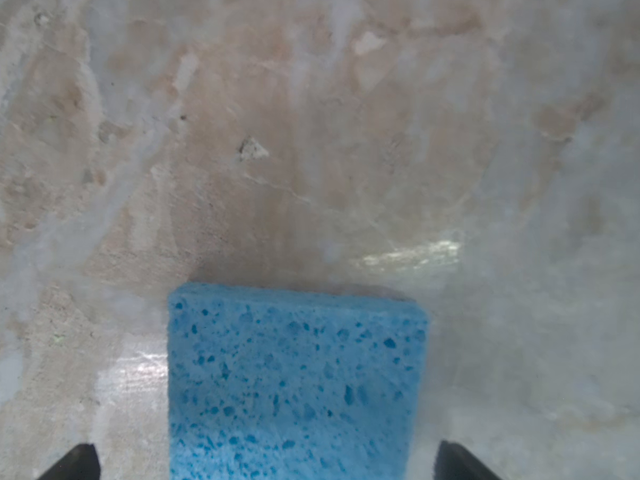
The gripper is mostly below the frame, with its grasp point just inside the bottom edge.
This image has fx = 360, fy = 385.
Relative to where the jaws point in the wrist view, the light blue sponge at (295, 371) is 1.1 cm up.
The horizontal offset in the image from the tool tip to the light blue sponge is 1.0 cm to the right.
